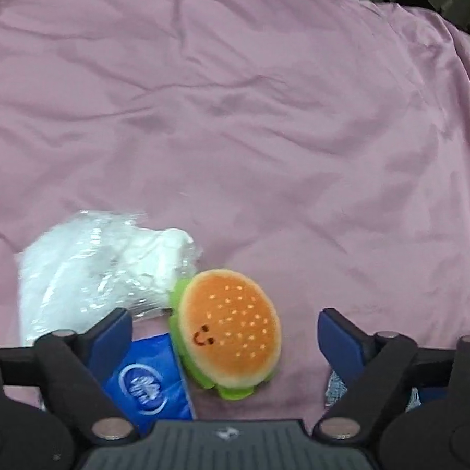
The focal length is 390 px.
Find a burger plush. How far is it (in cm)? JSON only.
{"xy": [226, 334], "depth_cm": 17.1}
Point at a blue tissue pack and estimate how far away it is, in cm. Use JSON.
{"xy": [147, 388], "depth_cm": 16.4}
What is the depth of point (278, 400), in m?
0.19
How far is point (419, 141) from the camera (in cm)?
31.2
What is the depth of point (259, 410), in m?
0.18
